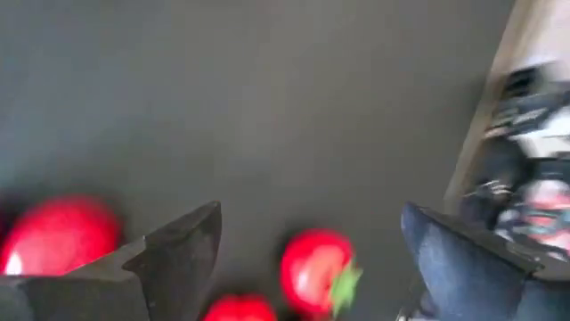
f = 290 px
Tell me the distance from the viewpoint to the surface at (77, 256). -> It's about 201 millimeters away.
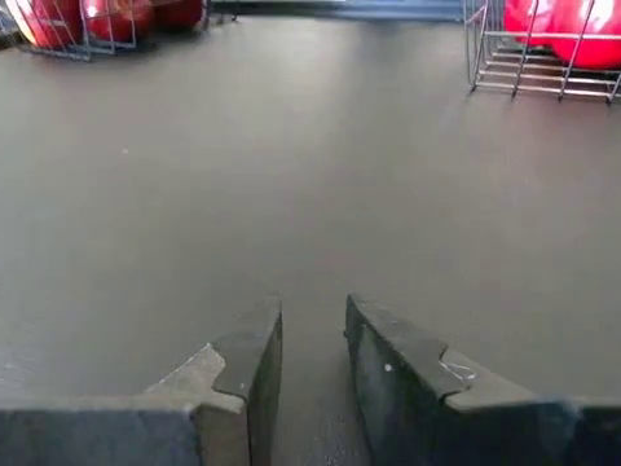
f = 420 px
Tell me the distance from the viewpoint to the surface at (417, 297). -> It's about 135 millimeters away.
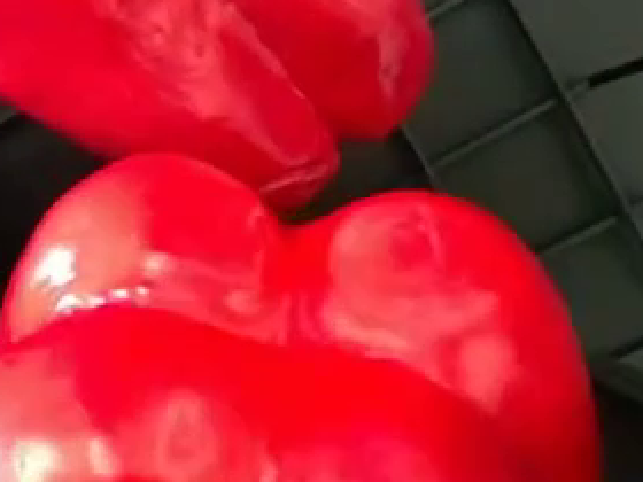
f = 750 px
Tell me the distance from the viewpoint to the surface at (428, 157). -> It's about 156 millimeters away.
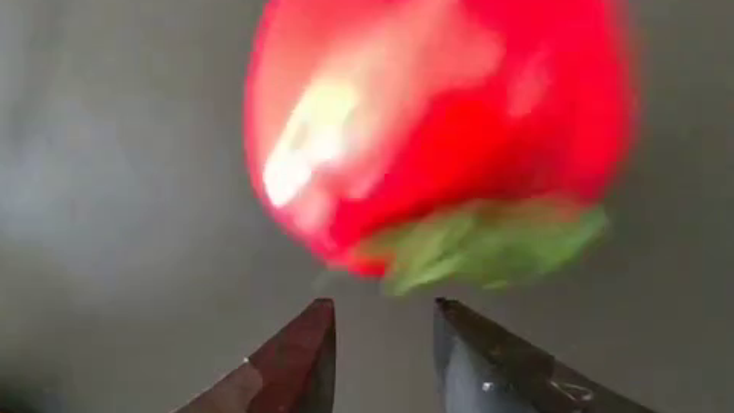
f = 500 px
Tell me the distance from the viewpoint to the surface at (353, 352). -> It's about 147 millimeters away.
